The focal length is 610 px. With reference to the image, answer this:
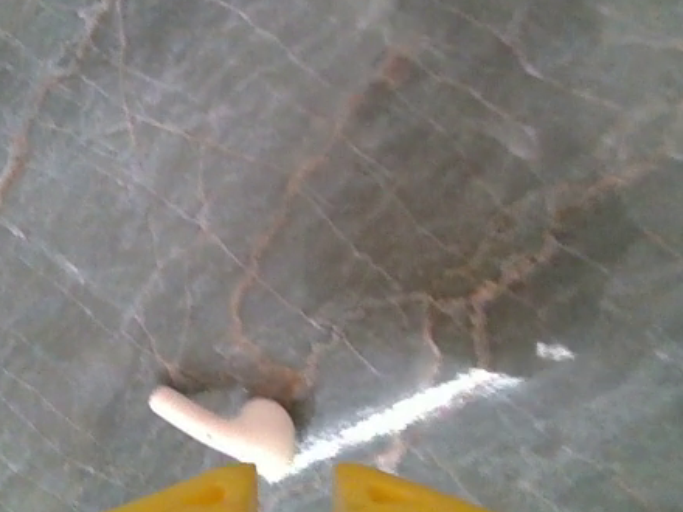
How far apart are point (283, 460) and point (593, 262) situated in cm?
6.8

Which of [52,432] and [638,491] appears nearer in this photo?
[638,491]

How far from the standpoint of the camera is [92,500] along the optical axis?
0.147 metres

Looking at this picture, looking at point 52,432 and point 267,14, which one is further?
point 52,432

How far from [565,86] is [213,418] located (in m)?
0.089

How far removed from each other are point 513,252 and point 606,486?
0.049 metres

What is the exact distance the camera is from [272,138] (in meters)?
0.106

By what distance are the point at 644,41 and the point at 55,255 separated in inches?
4.49

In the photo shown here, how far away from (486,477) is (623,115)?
0.071 m

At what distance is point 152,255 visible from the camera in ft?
0.392

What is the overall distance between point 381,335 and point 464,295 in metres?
0.017

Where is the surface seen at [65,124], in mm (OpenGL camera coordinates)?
(-54, 25, -114)

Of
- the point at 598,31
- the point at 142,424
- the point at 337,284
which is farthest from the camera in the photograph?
the point at 142,424

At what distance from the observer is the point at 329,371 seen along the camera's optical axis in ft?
0.392

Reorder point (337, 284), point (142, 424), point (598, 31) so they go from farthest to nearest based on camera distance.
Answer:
point (142, 424), point (337, 284), point (598, 31)

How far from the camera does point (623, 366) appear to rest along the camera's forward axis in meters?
0.107

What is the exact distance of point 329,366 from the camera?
11.9 cm

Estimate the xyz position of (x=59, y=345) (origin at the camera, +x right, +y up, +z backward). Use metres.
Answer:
(-0.064, -0.020, -0.133)

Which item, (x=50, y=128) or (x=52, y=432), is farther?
(x=52, y=432)

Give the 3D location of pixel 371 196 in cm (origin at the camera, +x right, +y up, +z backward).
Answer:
(0.5, 1.0, -10.6)

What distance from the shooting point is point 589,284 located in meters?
0.103

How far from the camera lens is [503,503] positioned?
4.77 inches

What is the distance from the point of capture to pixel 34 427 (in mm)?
143
